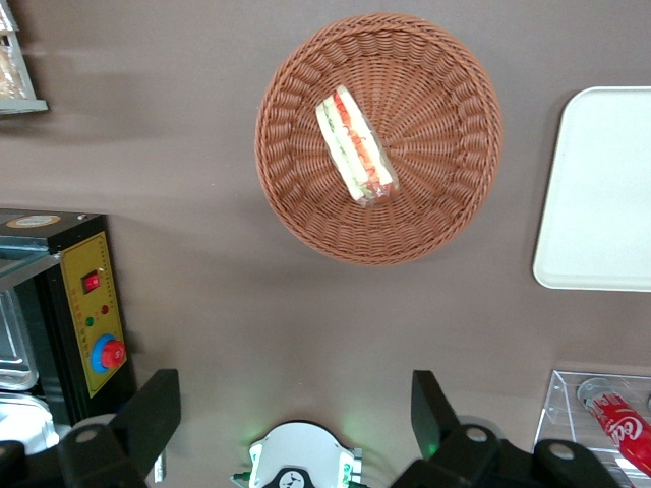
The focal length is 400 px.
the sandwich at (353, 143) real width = 5 centimeters
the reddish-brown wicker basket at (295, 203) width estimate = 29 centimeters
